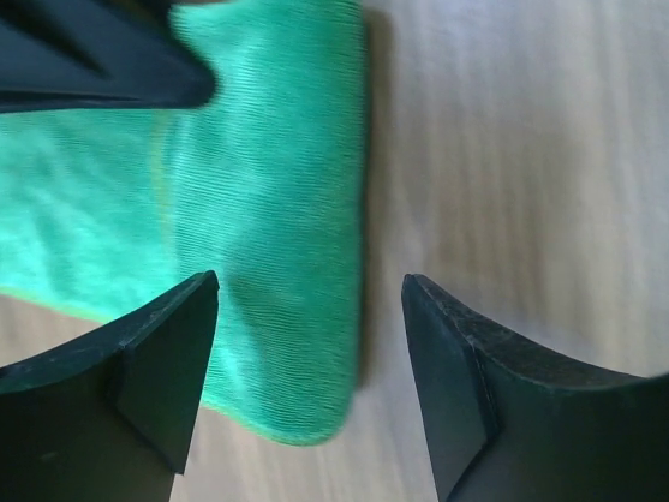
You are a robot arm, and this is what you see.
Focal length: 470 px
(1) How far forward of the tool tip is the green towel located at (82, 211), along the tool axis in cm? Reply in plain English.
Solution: Measured along the approach axis, the fingertips are short of the green towel by 7.2 cm.
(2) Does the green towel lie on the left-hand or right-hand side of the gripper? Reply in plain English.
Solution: Aligning the TCP with the green towel requires a shift to the left.
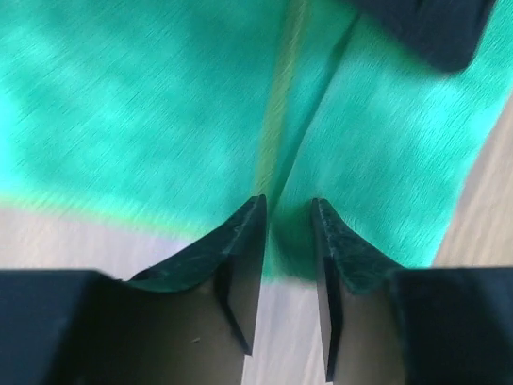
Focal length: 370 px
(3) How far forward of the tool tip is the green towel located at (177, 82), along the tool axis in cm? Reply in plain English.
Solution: Measured along the approach axis, the fingertips are short of the green towel by 4.3 cm.
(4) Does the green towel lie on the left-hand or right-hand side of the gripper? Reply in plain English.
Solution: Aligning the TCP with the green towel requires a shift to the left.
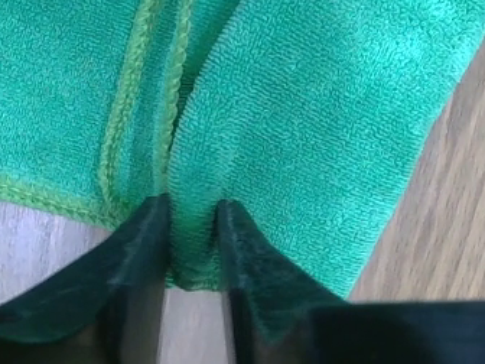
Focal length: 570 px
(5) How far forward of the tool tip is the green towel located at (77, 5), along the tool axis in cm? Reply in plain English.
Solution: Measured along the approach axis, the fingertips are short of the green towel by 4.8 cm.
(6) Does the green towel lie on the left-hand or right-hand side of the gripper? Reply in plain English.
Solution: Aligning the TCP with the green towel requires a shift to the left.
